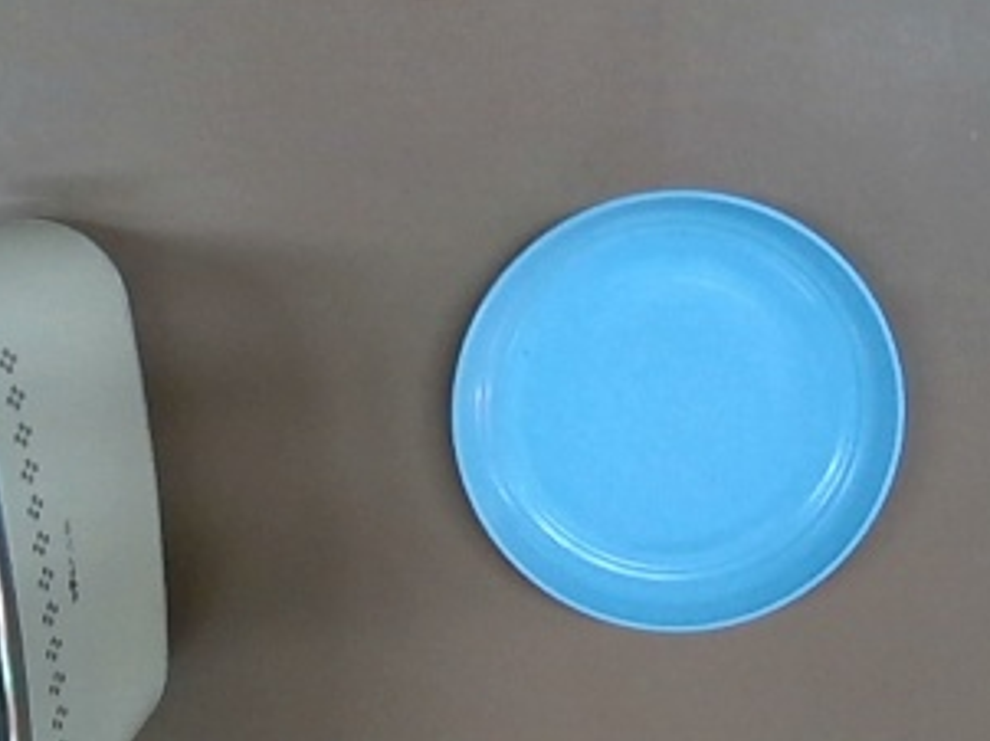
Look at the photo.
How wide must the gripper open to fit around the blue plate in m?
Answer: Approximately 0.200 m.
